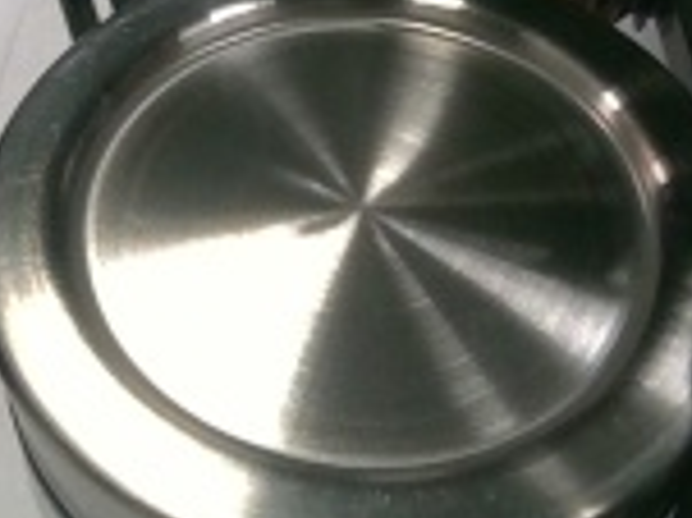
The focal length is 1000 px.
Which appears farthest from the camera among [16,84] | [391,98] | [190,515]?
[16,84]

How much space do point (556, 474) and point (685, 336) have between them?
0.057ft

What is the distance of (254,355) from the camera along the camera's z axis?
81 millimetres

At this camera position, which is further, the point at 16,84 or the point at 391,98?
the point at 16,84

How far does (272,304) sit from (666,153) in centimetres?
3.9

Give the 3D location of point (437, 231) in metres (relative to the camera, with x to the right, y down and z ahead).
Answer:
(0.008, -0.003, 0.088)

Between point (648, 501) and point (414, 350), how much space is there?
21mm

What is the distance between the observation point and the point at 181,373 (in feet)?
0.260

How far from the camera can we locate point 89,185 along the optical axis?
0.289 ft

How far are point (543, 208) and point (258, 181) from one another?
0.026 metres

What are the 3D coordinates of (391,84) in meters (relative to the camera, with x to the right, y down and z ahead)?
(0.004, -0.017, 0.095)

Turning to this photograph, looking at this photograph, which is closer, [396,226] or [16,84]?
[396,226]

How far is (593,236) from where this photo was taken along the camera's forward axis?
8.9cm

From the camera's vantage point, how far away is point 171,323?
0.268ft

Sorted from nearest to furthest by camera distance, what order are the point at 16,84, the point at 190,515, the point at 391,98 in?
the point at 190,515
the point at 391,98
the point at 16,84

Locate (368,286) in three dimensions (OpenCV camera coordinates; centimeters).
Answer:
(0.2, 0.2, 8.5)

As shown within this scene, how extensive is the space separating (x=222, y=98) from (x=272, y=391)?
1.18 inches

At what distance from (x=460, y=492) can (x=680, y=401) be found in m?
0.020

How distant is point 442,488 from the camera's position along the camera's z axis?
0.076 metres

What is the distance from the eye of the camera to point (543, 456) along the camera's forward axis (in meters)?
0.078

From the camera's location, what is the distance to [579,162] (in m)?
0.092

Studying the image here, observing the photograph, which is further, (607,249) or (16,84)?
(16,84)

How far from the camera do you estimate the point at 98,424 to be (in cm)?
7.6
